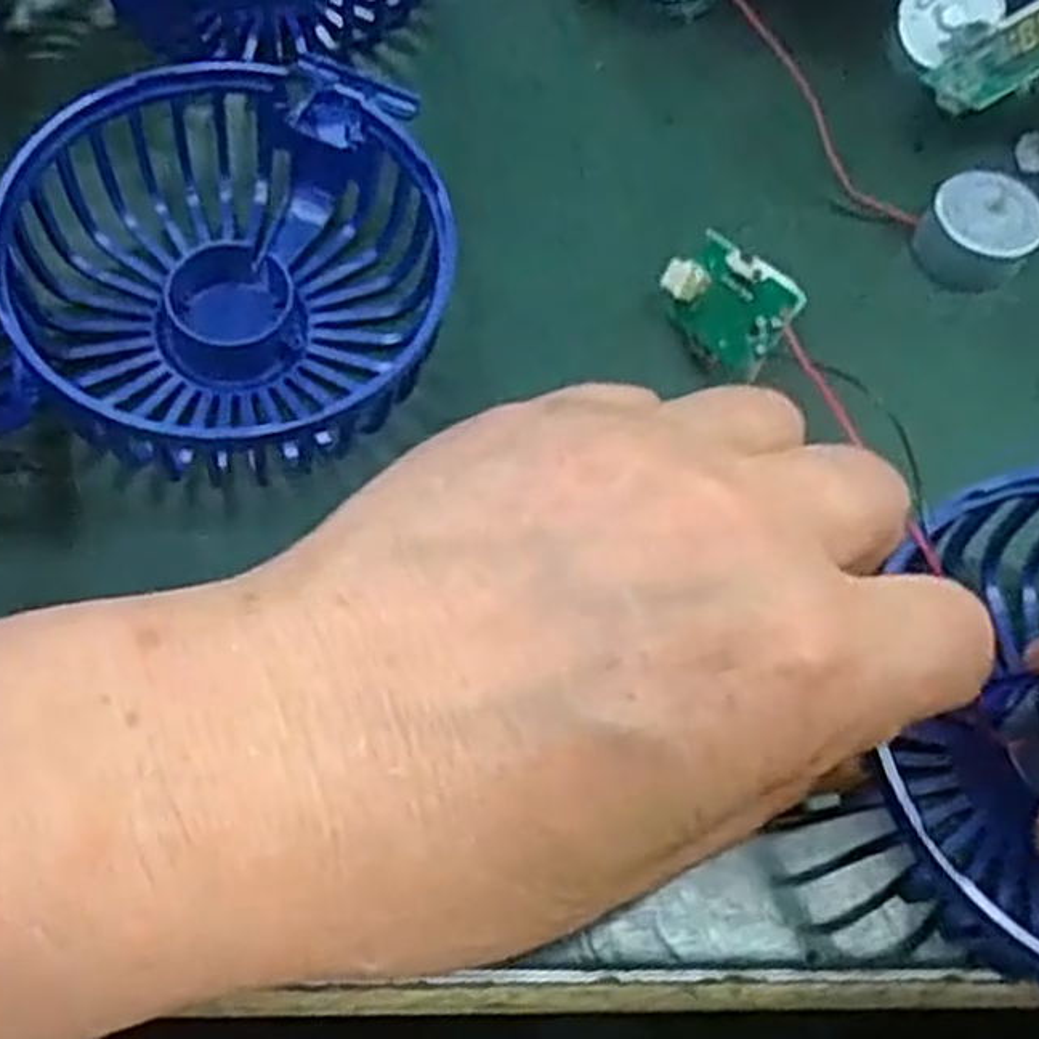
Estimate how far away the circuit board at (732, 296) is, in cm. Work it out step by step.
Opposite edges: (664, 268), (777, 346)
True size ≈ 2.9 cm
Size in pixels = √((777 - 664)² + (346 - 268)²) = 137 px
Focal length ≈ 1190 px
Distance = focal length × true size / size in pixels = 1190 × 2.9 / 137 = 25.2 cm
